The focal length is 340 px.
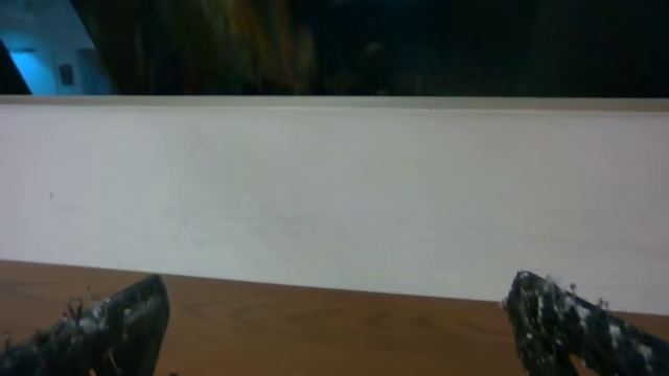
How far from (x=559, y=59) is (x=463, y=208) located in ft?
1.023

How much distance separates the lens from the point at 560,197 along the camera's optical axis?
577 millimetres

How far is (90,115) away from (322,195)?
49.6cm

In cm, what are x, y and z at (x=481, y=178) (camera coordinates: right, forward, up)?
(26.1, 58.9, 1.5)

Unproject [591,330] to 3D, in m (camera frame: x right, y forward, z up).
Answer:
(0.052, 0.067, -0.029)

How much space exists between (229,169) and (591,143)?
633mm

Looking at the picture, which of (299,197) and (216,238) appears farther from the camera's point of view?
(216,238)

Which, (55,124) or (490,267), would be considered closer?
(490,267)

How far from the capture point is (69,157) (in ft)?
2.323

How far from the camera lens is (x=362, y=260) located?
661 mm

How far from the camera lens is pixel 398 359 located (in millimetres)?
499

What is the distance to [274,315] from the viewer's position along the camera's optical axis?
602 millimetres

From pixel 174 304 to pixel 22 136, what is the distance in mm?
494

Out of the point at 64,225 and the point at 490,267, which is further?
the point at 64,225

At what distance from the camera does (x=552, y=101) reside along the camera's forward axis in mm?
555

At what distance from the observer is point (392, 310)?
0.612 metres

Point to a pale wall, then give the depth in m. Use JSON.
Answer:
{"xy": [335, 188], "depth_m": 0.634}

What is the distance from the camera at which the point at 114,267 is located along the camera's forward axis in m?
0.762
